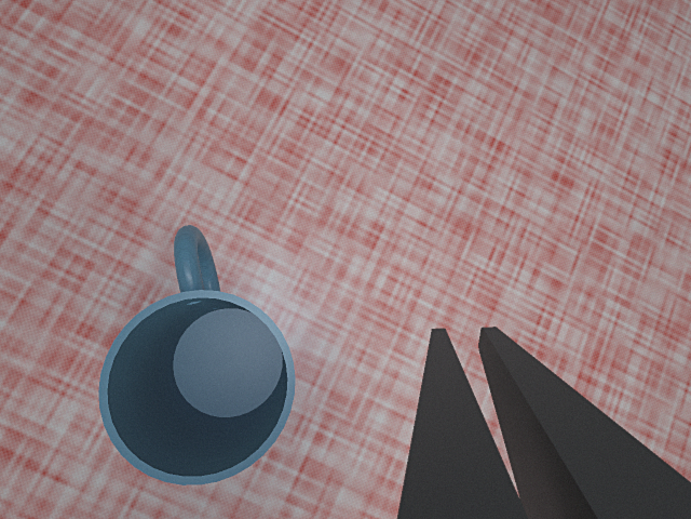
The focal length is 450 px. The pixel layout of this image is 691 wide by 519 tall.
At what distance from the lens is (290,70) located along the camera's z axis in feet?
1.015

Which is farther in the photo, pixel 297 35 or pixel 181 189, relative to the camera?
pixel 297 35

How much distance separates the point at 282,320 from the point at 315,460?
3.46 inches

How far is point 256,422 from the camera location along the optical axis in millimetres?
224

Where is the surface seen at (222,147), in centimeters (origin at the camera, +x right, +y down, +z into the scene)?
(-8.1, -7.4, 29.4)

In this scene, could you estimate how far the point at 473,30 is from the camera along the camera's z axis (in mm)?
337

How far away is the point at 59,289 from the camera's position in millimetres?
266

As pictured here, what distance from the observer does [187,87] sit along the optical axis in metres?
0.296

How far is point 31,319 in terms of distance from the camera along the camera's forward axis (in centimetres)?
26.2

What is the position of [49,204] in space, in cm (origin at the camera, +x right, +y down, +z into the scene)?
(-18.1, -3.3, 27.2)

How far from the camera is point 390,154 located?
0.312 metres

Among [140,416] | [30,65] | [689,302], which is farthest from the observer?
[689,302]

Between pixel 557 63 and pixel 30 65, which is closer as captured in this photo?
pixel 30 65

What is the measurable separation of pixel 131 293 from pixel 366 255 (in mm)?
149

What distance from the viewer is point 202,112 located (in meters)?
0.295

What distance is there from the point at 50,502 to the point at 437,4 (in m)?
0.411

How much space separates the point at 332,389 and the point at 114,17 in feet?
0.925
